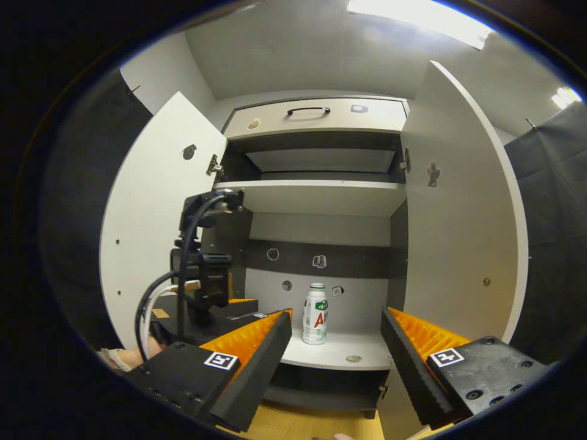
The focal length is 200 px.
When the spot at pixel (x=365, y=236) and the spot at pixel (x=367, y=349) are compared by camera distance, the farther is the spot at pixel (x=365, y=236).
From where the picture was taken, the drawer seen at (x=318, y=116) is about 43.0cm away.
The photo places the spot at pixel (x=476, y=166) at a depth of 11.3cm.
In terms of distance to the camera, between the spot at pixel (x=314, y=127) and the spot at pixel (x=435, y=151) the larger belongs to the spot at pixel (x=314, y=127).
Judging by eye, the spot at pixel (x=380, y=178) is 63.2cm from the camera.
